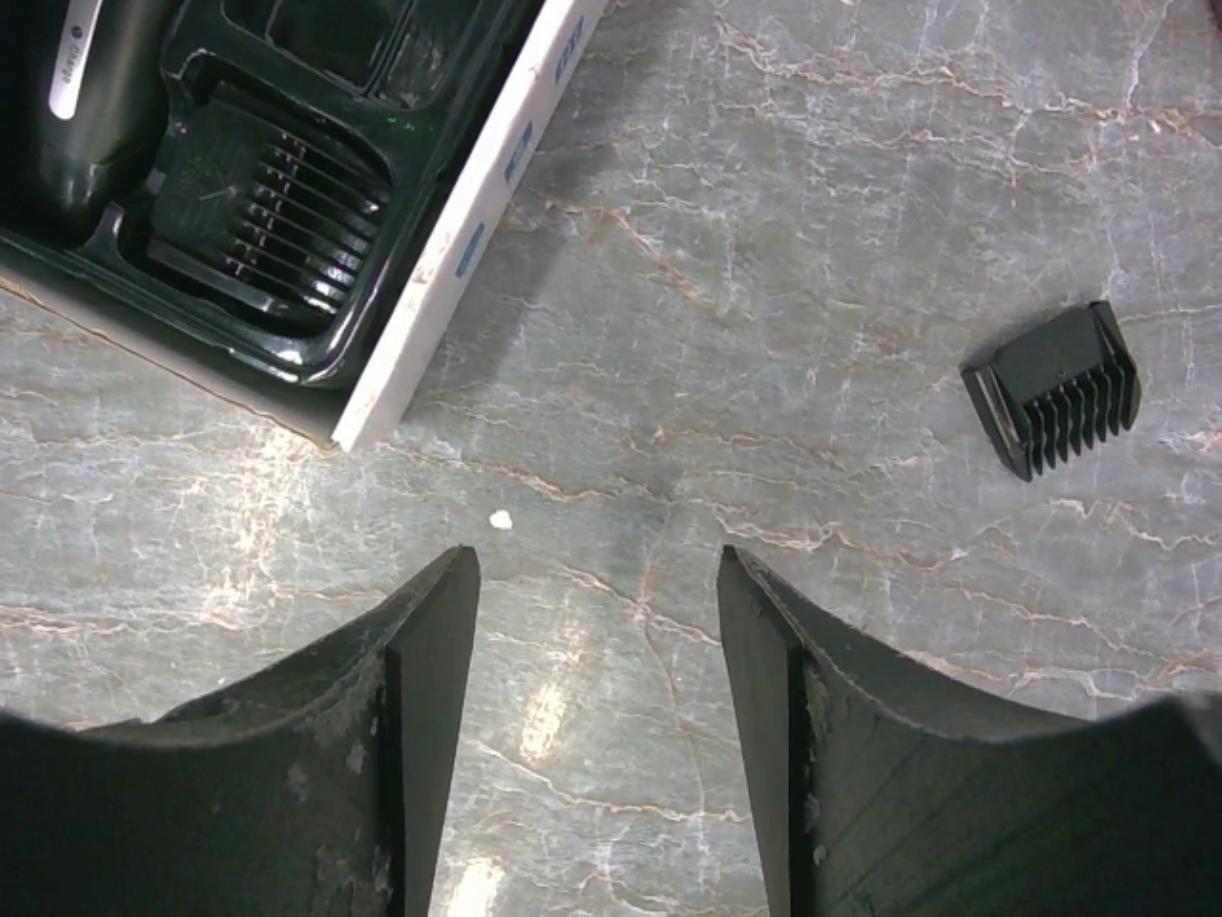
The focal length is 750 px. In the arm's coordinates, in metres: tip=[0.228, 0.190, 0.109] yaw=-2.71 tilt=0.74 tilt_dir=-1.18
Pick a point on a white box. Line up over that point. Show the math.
White box: at (337, 419)
Where the gripper would land: (588, 486)
Error right in the image ≈ -0.064 m
Error up in the image ≈ 0.026 m
Image right, in the arm's axes = (cos(yaw), sin(yaw)) = (cos(-2.71), sin(-2.71)) = (-0.908, -0.418)
Image up, in the arm's axes = (-sin(yaw), cos(yaw)) = (0.418, -0.908)
Move = error right · image right + error up · image up = -0.064 · (-0.908, -0.418) + 0.026 · (0.418, -0.908) = (0.069, 0.003) m
Goal = tip + move = (0.228, 0.190) + (0.069, 0.003) = (0.297, 0.193) m
Length of the move = √(0.069² + 0.003²) = 0.069 m
Lined up before moving (within 0.02 m)? 0.069 ≥ 0.02, so no
